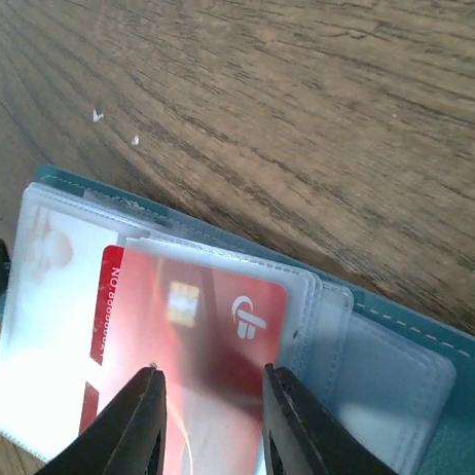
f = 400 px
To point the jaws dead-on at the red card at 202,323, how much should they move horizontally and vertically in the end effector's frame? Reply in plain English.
Move the gripper 0.3cm left and 1.1cm up.
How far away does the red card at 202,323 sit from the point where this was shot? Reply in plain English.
Around 10.2cm.
